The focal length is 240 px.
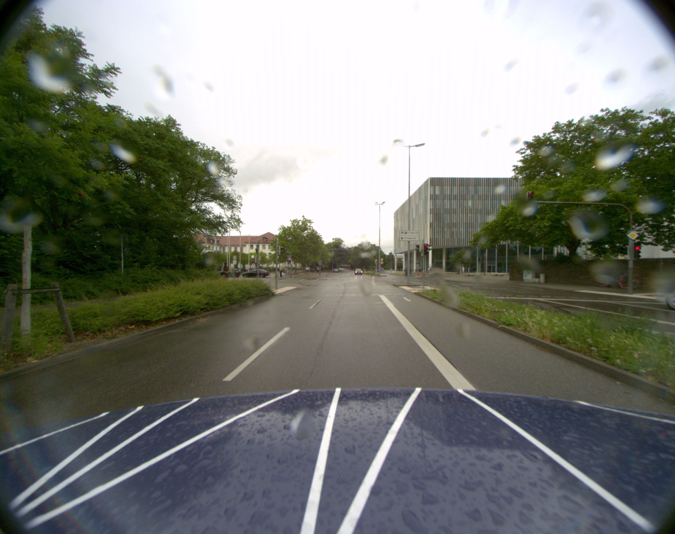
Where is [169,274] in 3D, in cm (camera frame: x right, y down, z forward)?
(-1056, 28, 1475)

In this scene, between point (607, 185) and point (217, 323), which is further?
point (607, 185)

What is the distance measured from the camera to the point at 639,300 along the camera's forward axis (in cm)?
1403

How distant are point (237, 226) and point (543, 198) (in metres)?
31.2

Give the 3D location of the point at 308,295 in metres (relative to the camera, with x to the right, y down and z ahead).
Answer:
(-1.84, 1.61, 14.65)

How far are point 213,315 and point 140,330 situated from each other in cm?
243

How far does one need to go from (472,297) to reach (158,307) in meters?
11.2

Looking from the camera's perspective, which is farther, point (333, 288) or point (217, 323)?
point (333, 288)

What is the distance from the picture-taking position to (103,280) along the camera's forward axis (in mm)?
11457

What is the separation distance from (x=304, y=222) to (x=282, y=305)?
140 ft

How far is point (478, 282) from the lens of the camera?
30318 millimetres

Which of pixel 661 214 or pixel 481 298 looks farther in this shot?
pixel 661 214

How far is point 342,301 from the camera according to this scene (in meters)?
12.0

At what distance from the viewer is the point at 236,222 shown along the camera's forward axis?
30213 mm

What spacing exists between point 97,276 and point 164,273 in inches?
137

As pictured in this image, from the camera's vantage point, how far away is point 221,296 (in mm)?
8555

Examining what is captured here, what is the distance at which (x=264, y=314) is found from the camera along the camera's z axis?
8761mm

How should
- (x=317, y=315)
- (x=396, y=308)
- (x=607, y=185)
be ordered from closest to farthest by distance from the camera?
(x=317, y=315)
(x=396, y=308)
(x=607, y=185)

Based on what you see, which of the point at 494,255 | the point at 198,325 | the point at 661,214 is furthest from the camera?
the point at 494,255

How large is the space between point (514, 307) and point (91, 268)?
18006 millimetres

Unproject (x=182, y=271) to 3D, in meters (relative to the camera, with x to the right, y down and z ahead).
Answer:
(-11.73, 0.11, 17.77)

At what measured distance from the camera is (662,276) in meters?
16.4

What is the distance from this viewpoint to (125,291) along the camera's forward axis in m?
11.4
